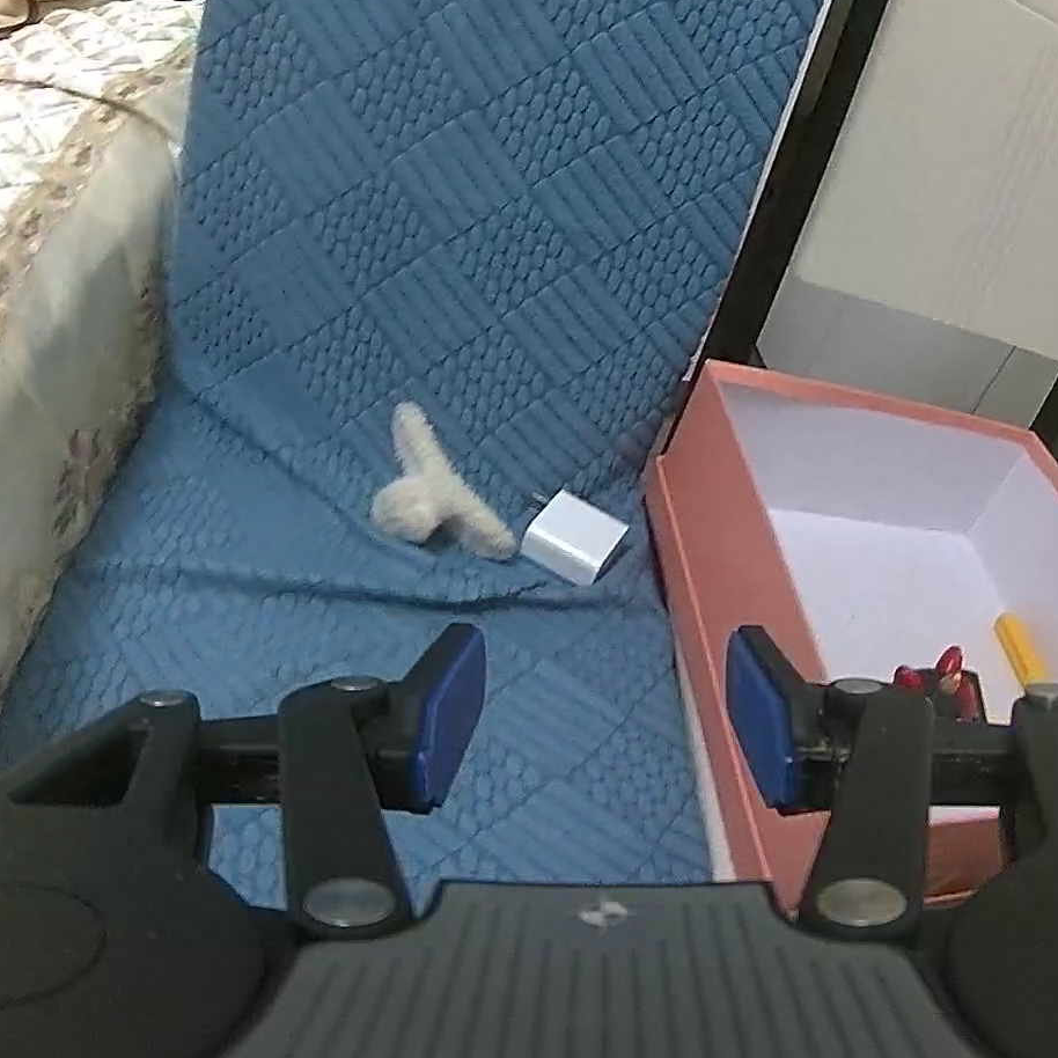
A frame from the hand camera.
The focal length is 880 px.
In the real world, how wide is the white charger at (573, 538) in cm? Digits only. 5.6
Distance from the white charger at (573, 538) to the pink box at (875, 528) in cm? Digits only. 28.6
